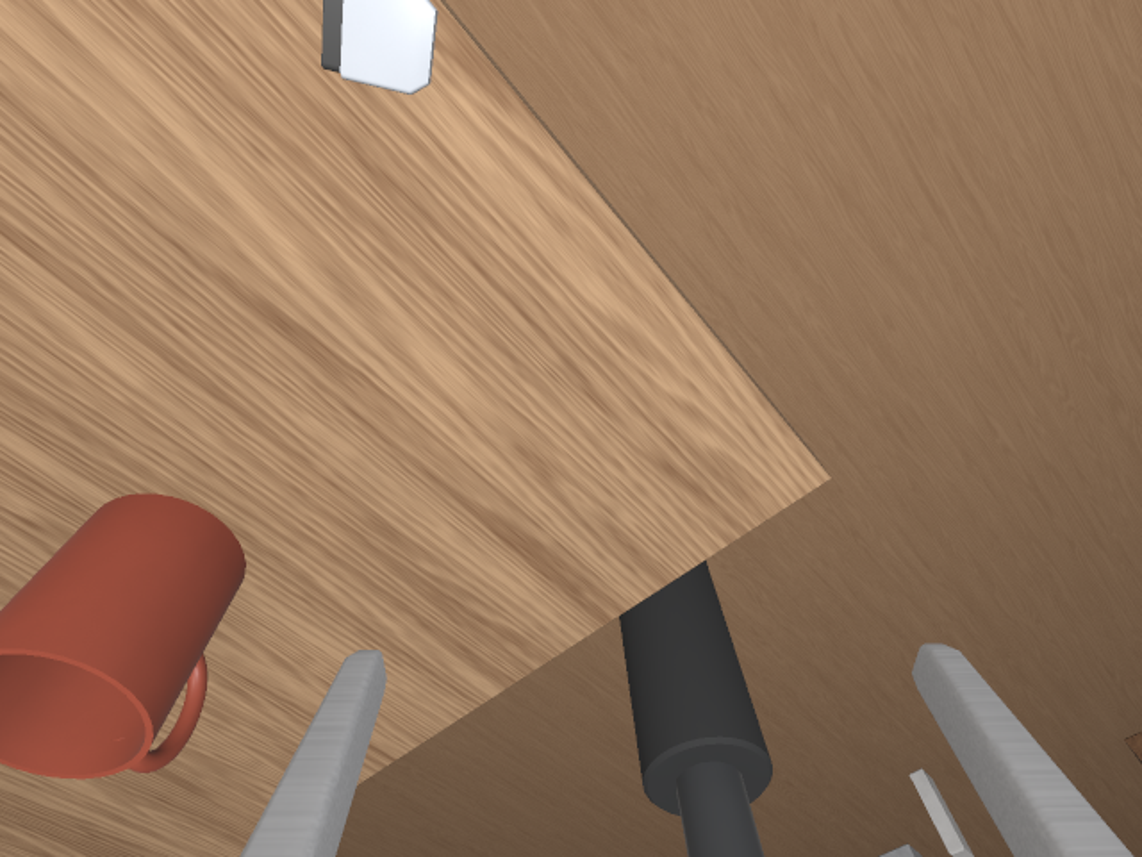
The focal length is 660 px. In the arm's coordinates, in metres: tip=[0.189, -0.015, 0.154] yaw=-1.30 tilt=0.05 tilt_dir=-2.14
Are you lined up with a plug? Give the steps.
Plug: pixel (380, 41)
Spot straight below the gripper: (572, 232)
Error right in the picture: about -0.069 m
Error up in the picture: about 0.072 m
Picture right, in the arm's axes = (cos(yaw), sin(yaw)) = (cos(-1.30), sin(-1.30)) = (0.267, -0.964)
Picture up, in the arm's axes = (-sin(yaw), cos(yaw)) = (0.964, 0.267)
Move = error right * picture right + error up * picture up = -0.069 * (0.267, -0.964) + 0.072 * (0.964, 0.267) = (0.051, 0.086) m
New position = tip + move = (0.189, -0.015) + (0.051, 0.086) = (0.240, 0.071) m
Length of the move = sqrt(0.051^2 + 0.086^2) = 0.100 m
Lined up (within 0.02 m)? 0.100 >= 0.02, so no
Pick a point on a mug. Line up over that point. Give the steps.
Mug: pixel (116, 627)
Spot straight below the gripper: (572, 232)
Error right in the picture: about -0.195 m
Error up in the picture: about -0.139 m
Picture right, in the arm's axes = (cos(yaw), sin(yaw)) = (cos(-1.30), sin(-1.30)) = (0.267, -0.964)
Picture up, in the arm's axes = (-sin(yaw), cos(yaw)) = (0.964, 0.267)
Move = error right * picture right + error up * picture up = -0.195 * (0.267, -0.964) + (-0.139) * (0.964, 0.267) = (-0.186, 0.151) m
New position = tip + move = (0.189, -0.015) + (-0.186, 0.151) = (0.003, 0.136) m
Length of the move = sqrt((-0.186)^2 + 0.151^2) = 0.240 m
Already lined up (within 0.02 m)? 0.240 >= 0.02, so no
